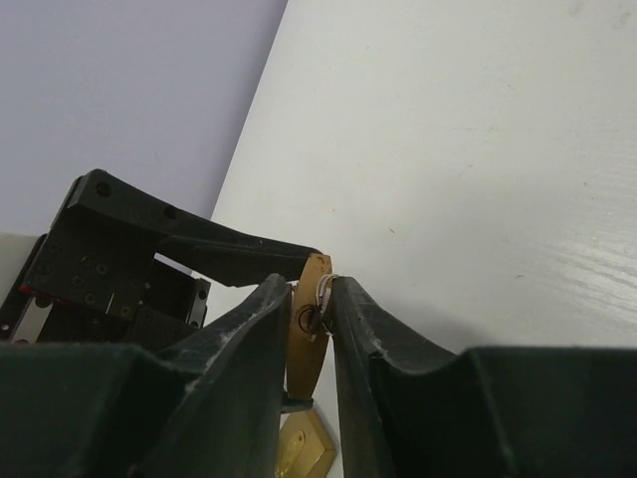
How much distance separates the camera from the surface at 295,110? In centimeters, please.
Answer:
53.1
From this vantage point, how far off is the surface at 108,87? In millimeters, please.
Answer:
645
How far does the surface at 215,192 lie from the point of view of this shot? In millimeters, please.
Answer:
767
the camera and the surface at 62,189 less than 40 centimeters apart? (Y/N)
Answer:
N.
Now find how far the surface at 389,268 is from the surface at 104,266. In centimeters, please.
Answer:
18.3
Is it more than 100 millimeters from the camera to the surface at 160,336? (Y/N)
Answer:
Y.
